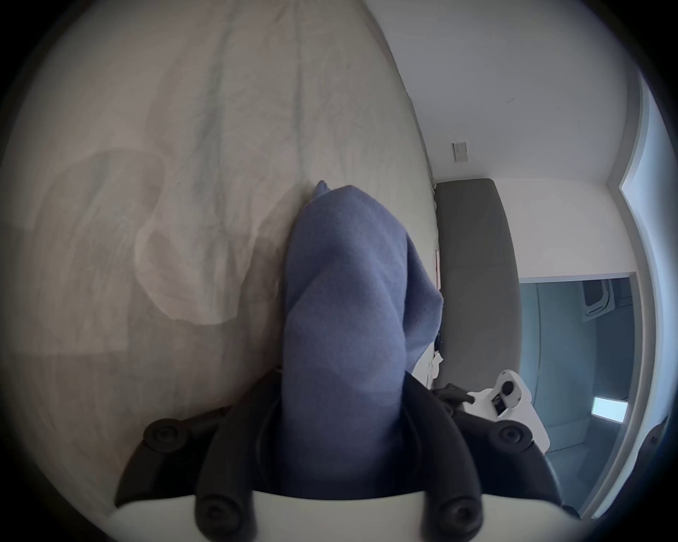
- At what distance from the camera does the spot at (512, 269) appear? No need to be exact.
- 881 mm
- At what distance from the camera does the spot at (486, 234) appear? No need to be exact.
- 1037 mm
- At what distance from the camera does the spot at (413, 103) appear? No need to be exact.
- 861 mm
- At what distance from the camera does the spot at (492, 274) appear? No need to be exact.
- 941 mm
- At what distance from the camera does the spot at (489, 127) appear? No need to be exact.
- 815 mm
